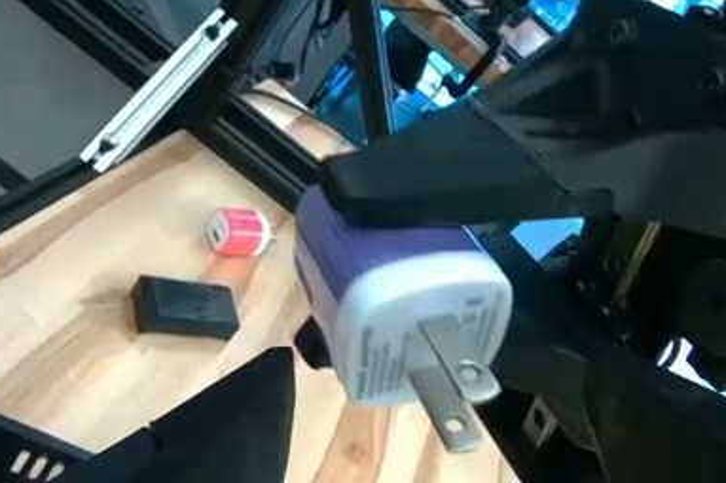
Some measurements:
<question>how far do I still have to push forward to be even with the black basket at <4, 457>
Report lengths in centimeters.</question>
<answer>approx. 11 cm</answer>
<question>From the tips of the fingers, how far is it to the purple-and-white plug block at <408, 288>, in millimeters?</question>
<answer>approx. 23 mm</answer>
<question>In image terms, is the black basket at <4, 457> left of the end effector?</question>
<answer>yes</answer>
